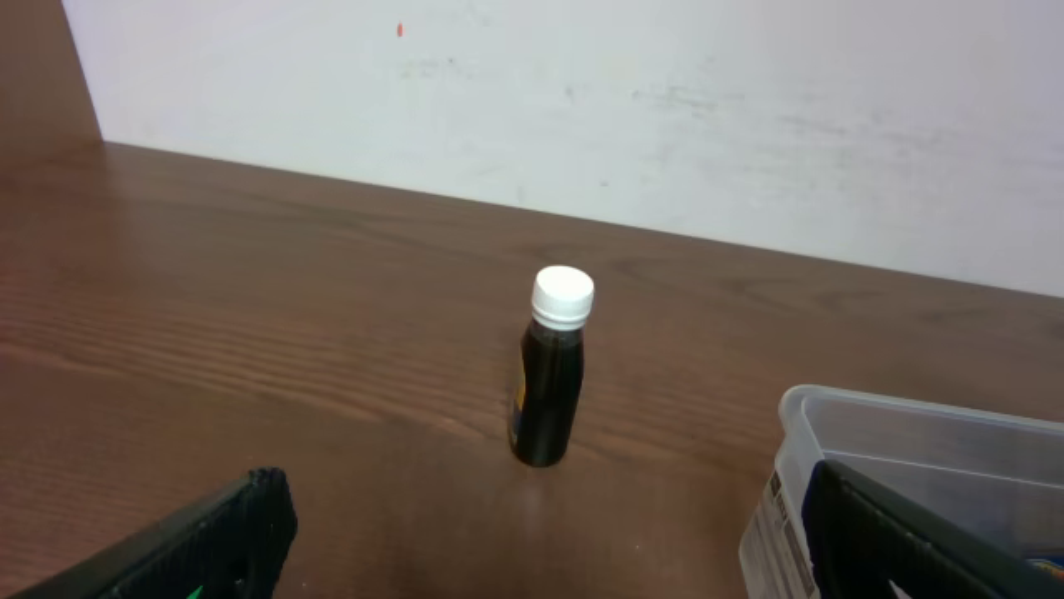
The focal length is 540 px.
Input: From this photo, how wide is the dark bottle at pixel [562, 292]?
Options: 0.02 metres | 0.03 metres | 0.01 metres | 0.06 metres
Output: 0.03 metres
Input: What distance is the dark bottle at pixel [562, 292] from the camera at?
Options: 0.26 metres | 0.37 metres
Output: 0.26 metres
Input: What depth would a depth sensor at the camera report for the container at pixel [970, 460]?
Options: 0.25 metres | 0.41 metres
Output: 0.25 metres
